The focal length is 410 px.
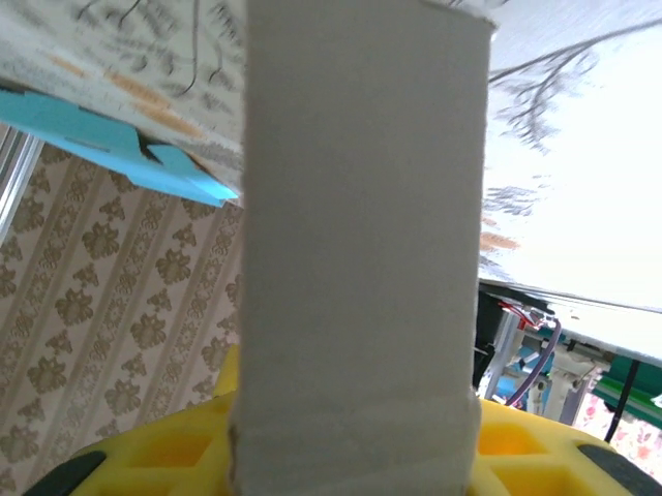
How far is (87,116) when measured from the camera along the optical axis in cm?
28.9

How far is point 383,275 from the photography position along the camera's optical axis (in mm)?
57

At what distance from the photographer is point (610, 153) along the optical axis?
9.0 centimetres

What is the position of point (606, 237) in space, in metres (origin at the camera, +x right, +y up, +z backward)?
(0.102, 0.004, -0.149)

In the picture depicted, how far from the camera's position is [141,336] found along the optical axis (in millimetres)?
780

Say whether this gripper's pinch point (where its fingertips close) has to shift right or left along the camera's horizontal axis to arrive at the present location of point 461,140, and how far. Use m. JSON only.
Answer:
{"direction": "right", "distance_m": 0.018}

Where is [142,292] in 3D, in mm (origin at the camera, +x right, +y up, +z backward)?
(-372, -88, -779)

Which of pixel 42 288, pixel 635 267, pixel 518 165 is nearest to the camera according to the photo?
pixel 518 165

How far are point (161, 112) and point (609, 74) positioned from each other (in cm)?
20.5

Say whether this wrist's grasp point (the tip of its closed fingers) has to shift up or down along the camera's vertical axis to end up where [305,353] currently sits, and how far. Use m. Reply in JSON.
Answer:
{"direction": "up", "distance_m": 0.021}

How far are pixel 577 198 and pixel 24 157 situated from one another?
0.883 m

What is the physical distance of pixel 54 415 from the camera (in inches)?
29.74

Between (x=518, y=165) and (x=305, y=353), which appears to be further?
(x=518, y=165)

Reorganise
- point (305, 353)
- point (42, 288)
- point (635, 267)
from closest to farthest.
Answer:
point (305, 353)
point (635, 267)
point (42, 288)

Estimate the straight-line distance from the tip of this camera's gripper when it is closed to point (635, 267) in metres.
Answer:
0.156

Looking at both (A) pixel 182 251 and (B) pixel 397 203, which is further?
(A) pixel 182 251

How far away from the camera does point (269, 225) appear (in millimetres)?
52

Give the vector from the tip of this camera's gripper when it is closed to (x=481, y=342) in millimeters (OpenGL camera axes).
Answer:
(189, -87, -426)

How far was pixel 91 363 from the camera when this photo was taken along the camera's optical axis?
2.509ft

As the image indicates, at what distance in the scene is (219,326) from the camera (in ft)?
2.640

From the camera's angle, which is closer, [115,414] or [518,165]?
[518,165]

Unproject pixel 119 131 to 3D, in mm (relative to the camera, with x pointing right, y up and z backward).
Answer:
(-157, 85, -293)

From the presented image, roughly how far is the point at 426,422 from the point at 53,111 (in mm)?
343

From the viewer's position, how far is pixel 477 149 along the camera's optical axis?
0.060 m

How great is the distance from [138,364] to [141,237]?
24.7cm

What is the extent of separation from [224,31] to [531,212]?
122mm

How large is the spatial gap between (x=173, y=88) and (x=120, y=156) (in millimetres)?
225
